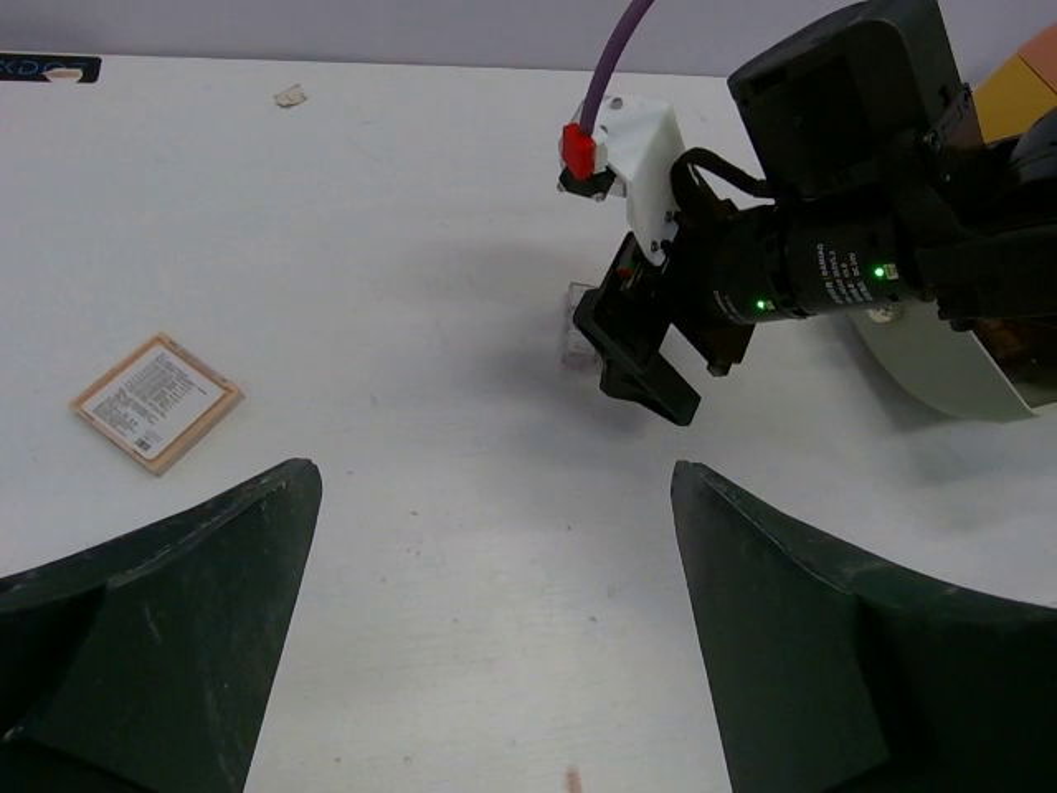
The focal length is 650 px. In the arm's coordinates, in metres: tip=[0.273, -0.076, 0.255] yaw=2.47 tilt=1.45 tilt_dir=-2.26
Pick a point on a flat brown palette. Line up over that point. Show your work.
Flat brown palette: at (157, 402)
Spot straight below the gripper: (434, 667)
Offset right in the image: about -0.178 m
Offset up in the image: about 0.141 m
Image right, in the arm's axes = (cos(yaw), sin(yaw)) = (cos(2.47), sin(2.47)) = (-0.783, 0.622)
Image up, in the arm's axes = (-sin(yaw), cos(yaw)) = (-0.622, -0.783)
Move = offset right * image right + offset up * image up = -0.178 * (-0.783, 0.622) + 0.141 * (-0.622, -0.783) = (0.052, -0.221) m
Target = tip + move = (0.273, -0.076) + (0.052, -0.221) = (0.325, -0.297) m
Distance to move = sqrt(0.052^2 + (-0.221)^2) = 0.227 m
Lined up before the move (within 0.02 m)? 0.227 >= 0.02, so no
